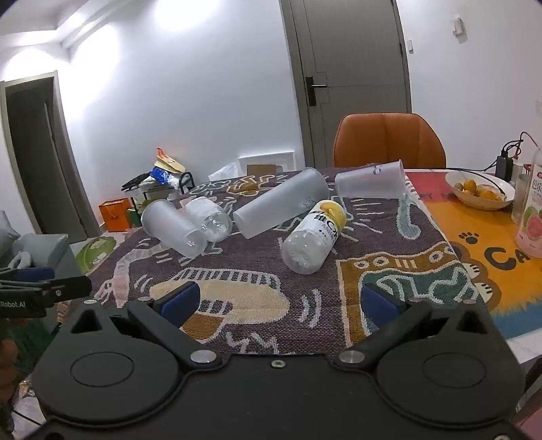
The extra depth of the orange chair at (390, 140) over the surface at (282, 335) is 0.64 metres.
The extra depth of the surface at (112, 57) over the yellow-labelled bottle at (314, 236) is 1.28 metres.
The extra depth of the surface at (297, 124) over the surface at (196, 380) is 1.74 metres.
